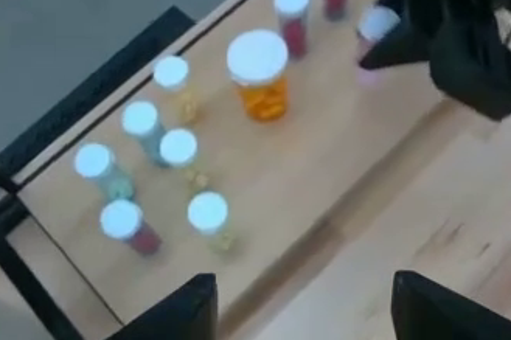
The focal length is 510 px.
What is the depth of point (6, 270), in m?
0.257
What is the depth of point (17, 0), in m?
1.673
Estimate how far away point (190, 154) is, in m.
0.351
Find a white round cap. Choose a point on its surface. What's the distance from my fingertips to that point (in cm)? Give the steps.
Where the fingertips would meet: at (304, 296), depth ≈ 11.0 cm
White round cap: at (120, 213), depth ≈ 33.9 cm
Forward = object depth − fingertip depth = 33.9 − 11.0 = 22.9 cm
Right of the fingertips ≈ -10.3 cm
Down from the fingertips ≈ -1.6 cm
Total distance = √(forward² + right² + down²) = √(22.9² + (-10.3)² + (-1.6)²) = 25.2 cm
